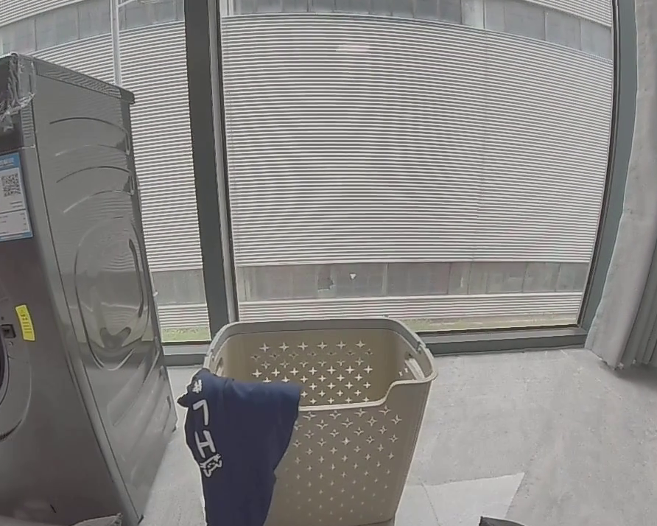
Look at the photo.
### How far is the surface at 549,247 from me, looking through this camera in centimetres? Answer in JSON.
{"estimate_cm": 141}

### How far does the camera sit from the surface at 595,458 in centimetres? Answer in JSON.
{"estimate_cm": 81}

### Calculate the distance from the surface at 147,351 to the surface at 182,316. Measure in centimetres. Answer in JSON.
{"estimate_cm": 50}

### Where along the depth axis is the surface at 147,351, counting from the camera in centimetres? Answer in JSON.
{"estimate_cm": 78}

### What is the depth value of the surface at 376,179 in centimetres? Answer in JSON.
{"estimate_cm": 126}

### What distance separates the surface at 359,0 from the camera in centimetres? Answer in JSON.
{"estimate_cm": 110}

### Distance of the surface at 529,116 from the lens in centimetres? Answer in JSON.
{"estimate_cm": 127}

